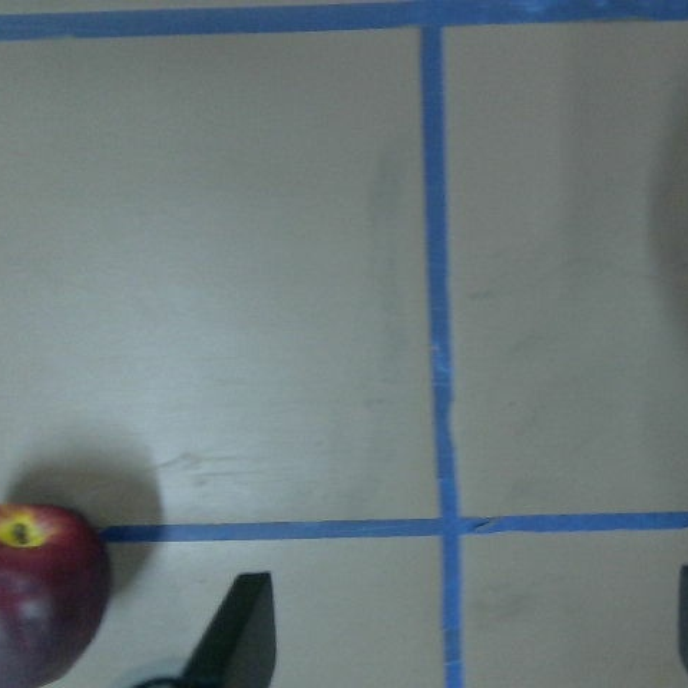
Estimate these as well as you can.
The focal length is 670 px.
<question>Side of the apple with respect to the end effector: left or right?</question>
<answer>left</answer>
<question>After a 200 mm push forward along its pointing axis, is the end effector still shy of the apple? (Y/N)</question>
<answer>N</answer>
